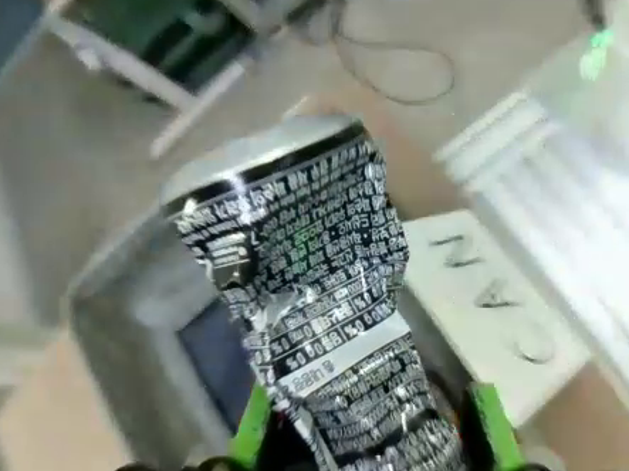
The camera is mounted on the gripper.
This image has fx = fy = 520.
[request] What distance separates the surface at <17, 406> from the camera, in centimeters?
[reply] about 51.9 cm
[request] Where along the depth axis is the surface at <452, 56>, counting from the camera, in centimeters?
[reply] about 127.0 cm
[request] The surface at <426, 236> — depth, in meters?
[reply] about 0.297 m
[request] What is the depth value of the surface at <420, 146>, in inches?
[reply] about 14.9 in
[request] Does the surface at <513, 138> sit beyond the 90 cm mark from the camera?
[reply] no
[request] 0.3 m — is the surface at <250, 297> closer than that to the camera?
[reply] yes
